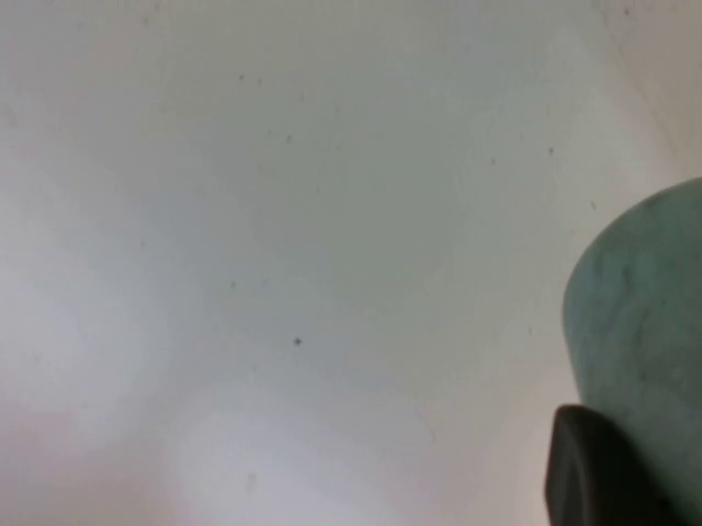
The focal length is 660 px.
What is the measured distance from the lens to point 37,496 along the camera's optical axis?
245 mm

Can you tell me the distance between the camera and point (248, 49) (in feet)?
0.597

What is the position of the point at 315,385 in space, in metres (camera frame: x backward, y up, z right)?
(-0.227, -0.036, -0.010)

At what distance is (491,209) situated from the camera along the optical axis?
0.202m

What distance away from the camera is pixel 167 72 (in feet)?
0.603

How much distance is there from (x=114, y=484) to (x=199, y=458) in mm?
34

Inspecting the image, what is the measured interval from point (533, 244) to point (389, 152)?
0.179ft

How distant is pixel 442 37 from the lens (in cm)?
18.2

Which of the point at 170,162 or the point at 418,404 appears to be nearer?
the point at 170,162

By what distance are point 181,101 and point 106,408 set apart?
0.110 m

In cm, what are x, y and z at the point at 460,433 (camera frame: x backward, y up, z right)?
(-23.6, -5.5, 4.1)

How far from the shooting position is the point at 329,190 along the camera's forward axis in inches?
7.80

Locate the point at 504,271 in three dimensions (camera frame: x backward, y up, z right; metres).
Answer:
(-0.210, 0.003, 0.051)

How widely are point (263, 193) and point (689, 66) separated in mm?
126

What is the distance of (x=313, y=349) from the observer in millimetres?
221

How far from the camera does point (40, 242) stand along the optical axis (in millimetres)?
202

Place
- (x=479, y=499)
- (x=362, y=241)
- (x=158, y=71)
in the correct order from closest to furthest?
(x=158, y=71), (x=362, y=241), (x=479, y=499)

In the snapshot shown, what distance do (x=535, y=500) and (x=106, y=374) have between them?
162 millimetres

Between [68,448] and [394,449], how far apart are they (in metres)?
0.116

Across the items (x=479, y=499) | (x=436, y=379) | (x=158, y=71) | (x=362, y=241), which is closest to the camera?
(x=158, y=71)

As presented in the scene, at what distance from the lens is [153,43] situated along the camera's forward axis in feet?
0.593

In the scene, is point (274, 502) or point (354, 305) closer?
point (354, 305)
